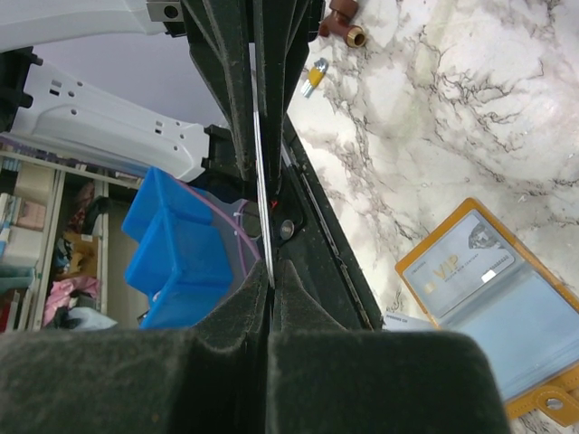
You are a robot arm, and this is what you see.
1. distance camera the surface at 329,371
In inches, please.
1.2
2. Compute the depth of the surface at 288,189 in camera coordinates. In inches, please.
21.2
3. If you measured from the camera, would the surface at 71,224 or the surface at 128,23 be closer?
surface at 128,23
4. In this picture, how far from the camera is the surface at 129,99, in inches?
27.3
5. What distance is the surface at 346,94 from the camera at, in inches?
19.3
